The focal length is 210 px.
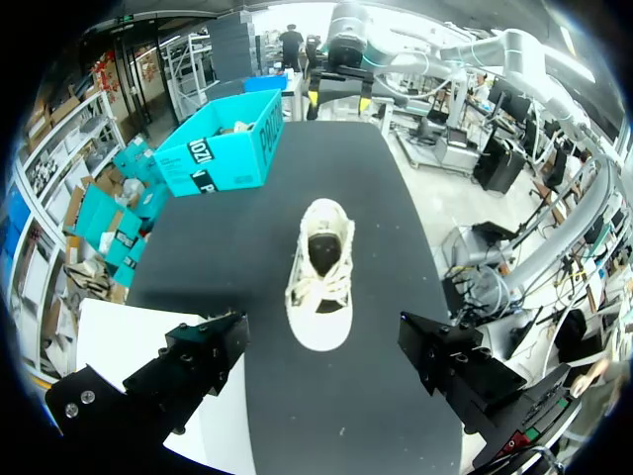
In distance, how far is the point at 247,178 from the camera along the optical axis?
0.467 meters

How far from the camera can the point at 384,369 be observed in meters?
0.273

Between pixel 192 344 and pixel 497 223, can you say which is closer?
pixel 192 344

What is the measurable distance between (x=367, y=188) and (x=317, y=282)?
32.2 centimetres

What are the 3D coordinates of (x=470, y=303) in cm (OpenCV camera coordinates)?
(80.2, 32.3, 89.9)

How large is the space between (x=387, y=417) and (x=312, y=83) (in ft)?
2.021

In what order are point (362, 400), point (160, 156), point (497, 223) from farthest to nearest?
point (497, 223), point (160, 156), point (362, 400)

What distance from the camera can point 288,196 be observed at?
474mm

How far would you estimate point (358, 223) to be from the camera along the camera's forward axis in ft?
1.425

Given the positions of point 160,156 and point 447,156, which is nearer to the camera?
point 160,156

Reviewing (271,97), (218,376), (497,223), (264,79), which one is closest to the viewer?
(218,376)

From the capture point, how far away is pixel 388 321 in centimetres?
31.8

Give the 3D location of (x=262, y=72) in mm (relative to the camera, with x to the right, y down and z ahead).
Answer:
(-492, -1398, 1228)

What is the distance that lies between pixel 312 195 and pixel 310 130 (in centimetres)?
36.4

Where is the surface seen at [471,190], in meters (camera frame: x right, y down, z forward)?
(1.549, -0.557, 1.731)

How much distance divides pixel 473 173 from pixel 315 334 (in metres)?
2.422

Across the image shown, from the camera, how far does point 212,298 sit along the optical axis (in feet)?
1.078

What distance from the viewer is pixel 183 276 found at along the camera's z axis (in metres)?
0.347

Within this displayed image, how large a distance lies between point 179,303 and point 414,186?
183.2 centimetres

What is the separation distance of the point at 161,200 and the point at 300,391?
1.491 meters

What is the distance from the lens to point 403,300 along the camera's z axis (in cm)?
33.9

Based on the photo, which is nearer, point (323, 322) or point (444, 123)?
point (323, 322)

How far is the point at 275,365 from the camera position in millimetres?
273
